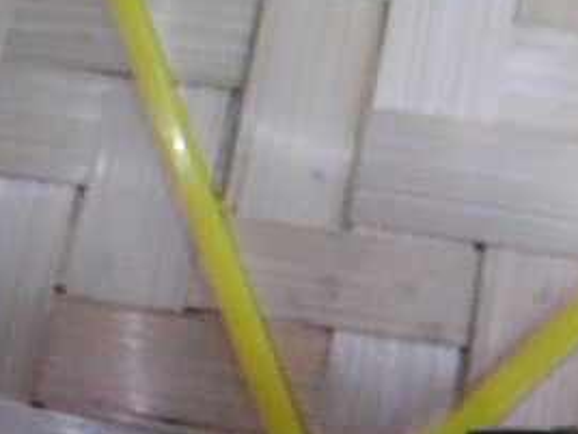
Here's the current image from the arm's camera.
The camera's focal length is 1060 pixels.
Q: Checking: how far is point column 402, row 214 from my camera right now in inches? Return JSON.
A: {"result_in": 5}
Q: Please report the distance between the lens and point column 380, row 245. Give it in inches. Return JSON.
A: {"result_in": 5}
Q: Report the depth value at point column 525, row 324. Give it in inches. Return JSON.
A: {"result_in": 5}
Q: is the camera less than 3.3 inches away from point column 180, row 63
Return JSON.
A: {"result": false}
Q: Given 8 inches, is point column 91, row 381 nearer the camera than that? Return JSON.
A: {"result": true}
